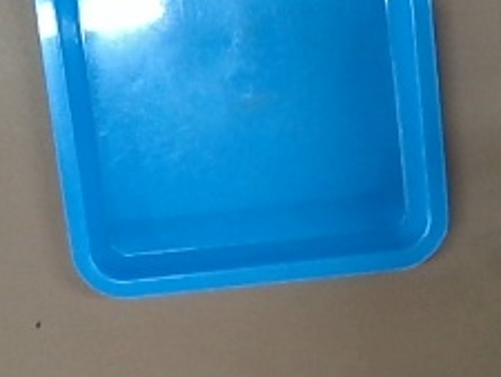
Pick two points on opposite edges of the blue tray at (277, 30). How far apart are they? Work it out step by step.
Real size ≈ 26.7 cm
Endpoints: (43, 60), (431, 11)
Size in the image = sqrt((431 - 43)^2 + (60 - 11)^2) = 391 px
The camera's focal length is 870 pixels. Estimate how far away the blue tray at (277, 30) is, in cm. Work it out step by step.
Depth = focal length * real size / size in the image = 870 * 26.7 / 391 = 59.4 cm
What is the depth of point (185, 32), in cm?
61.0
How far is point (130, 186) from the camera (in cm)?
62.9
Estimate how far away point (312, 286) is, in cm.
63.5
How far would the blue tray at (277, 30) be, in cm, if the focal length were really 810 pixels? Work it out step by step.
Depth = focal length * real size / size in the image = 810 * 26.7 / 391 = 55.3 cm
